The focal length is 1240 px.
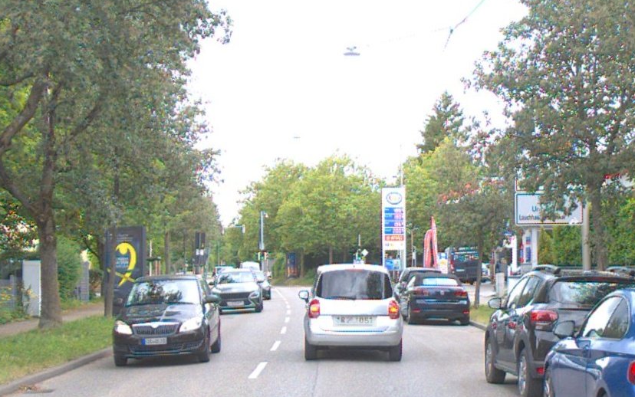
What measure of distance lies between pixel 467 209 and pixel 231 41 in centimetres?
2204

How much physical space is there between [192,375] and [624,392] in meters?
10.6

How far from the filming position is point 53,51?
66.8 ft

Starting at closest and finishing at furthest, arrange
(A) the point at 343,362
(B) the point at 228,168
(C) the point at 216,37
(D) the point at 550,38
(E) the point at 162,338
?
(A) the point at 343,362 → (E) the point at 162,338 → (C) the point at 216,37 → (D) the point at 550,38 → (B) the point at 228,168

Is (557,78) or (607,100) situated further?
(607,100)

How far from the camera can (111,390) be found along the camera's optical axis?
55.5ft

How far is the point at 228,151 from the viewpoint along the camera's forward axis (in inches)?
1839

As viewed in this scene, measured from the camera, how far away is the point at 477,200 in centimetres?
4180

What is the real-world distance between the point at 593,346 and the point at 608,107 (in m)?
12.9

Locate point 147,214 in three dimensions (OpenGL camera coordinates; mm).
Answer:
(-4619, -427, -34086)

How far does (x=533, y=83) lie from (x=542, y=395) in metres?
9.30

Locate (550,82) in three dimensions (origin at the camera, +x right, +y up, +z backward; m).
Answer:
(4.11, 1.96, -21.84)

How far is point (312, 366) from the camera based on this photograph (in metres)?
19.2

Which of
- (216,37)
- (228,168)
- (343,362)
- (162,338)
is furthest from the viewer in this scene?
(228,168)

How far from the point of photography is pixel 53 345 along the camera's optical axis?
76.5 feet

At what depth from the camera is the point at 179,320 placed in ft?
70.5

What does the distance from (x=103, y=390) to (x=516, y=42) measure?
1096cm

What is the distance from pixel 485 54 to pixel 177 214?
24703 millimetres

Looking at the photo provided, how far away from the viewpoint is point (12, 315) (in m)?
35.8

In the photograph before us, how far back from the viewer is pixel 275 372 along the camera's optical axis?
18549 millimetres

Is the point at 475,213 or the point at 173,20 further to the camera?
the point at 475,213

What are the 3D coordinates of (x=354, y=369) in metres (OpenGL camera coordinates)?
(0.55, -2.44, -18.35)

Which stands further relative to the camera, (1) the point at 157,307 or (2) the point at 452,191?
(2) the point at 452,191
